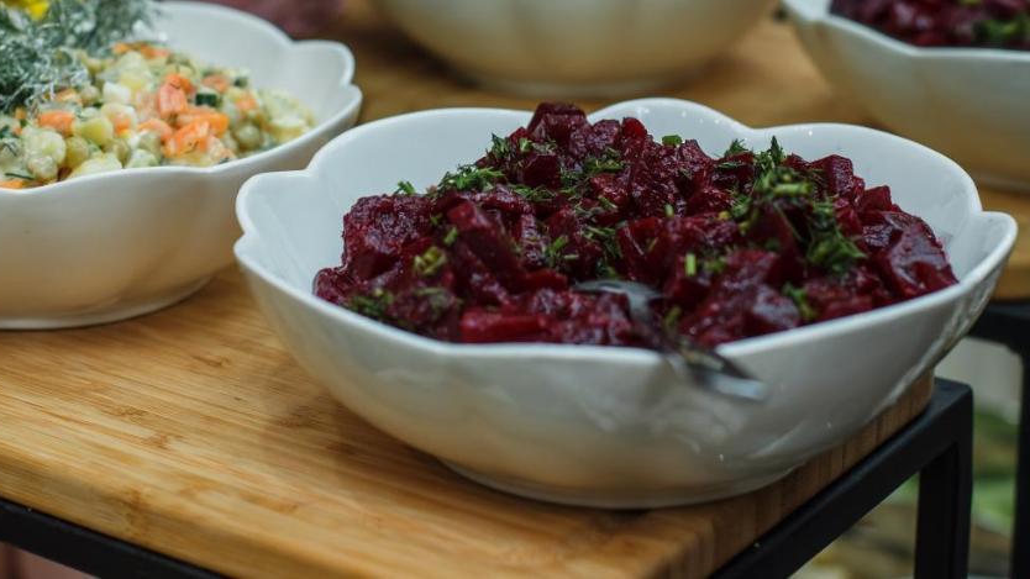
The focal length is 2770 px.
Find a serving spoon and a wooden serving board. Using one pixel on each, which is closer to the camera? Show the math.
Serving spoon: at (681, 346), depth ≈ 90.8 cm
Wooden serving board: at (784, 101), depth ≈ 140.7 cm
Depths: 90.8 < 140.7
Closer: serving spoon
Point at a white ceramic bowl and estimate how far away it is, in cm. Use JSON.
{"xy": [609, 391], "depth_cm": 90.6}
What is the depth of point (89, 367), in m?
1.09
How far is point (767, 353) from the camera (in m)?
0.91
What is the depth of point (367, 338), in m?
0.93
